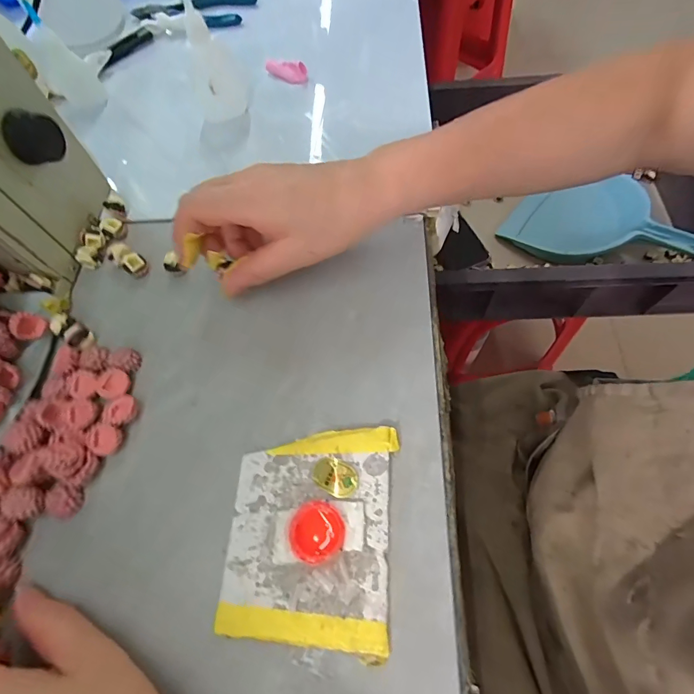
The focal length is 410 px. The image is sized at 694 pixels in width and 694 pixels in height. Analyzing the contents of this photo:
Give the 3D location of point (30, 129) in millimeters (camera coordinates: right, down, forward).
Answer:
(-200, -137, 256)

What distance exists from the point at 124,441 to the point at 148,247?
179 millimetres

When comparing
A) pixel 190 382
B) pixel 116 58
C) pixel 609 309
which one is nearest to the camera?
pixel 190 382

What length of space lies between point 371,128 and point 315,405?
265 mm

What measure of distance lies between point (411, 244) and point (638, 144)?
0.156 metres

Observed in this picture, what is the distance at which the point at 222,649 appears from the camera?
20.7 centimetres

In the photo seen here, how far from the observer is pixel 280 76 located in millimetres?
396

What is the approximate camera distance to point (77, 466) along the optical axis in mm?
239

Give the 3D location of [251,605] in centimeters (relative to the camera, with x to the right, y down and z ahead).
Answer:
(-5.1, 13.7, 21.5)

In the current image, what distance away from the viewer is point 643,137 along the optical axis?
259 millimetres

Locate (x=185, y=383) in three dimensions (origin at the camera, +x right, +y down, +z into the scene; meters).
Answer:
(-0.108, 0.024, 0.271)

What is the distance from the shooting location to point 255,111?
38.5cm

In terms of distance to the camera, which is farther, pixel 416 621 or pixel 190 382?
pixel 190 382

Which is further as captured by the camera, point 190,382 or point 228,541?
point 190,382

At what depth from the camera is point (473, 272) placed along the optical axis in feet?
1.709

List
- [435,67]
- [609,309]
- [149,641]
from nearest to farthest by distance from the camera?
[149,641], [609,309], [435,67]

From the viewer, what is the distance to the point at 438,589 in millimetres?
218

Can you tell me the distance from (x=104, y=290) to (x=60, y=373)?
0.073 metres

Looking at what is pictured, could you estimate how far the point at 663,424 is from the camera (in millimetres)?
202

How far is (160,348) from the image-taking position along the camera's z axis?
0.930 ft

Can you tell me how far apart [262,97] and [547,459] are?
1.360 ft

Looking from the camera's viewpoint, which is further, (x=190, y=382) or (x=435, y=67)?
(x=435, y=67)

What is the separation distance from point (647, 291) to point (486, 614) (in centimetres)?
47.5
